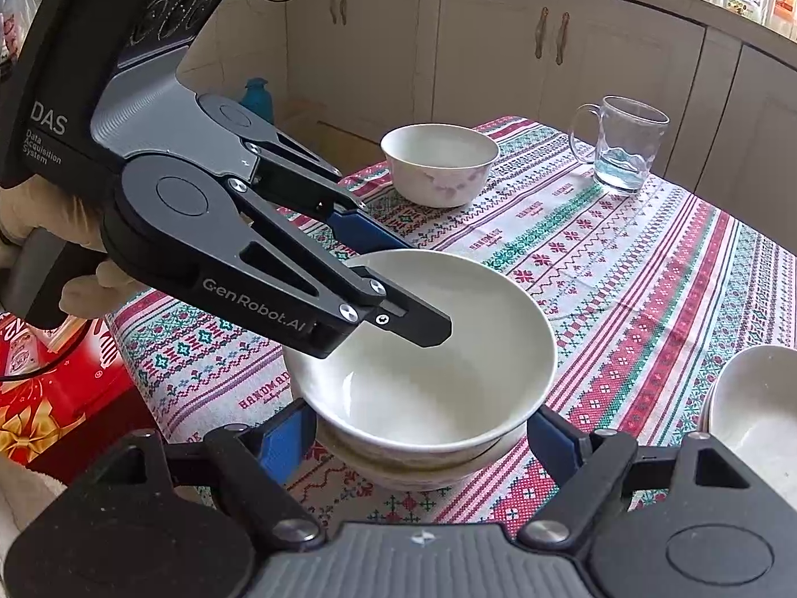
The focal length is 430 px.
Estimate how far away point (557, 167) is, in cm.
47.7
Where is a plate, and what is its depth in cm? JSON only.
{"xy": [781, 410], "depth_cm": 21.8}
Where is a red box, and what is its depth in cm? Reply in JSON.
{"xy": [86, 402], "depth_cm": 34.3}
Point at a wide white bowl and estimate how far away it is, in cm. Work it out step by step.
Position in the image: (454, 152)
Opposite edges: (388, 162), (491, 168)
Size in the image = √((491 − 388)² + (168 − 162)²) = 103 px
Actual size ≈ 8.9 cm
Depth = focal length × actual size / size in the image = 430 × 8.9 / 103 = 37.2 cm
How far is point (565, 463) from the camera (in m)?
0.107
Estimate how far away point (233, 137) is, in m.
0.157
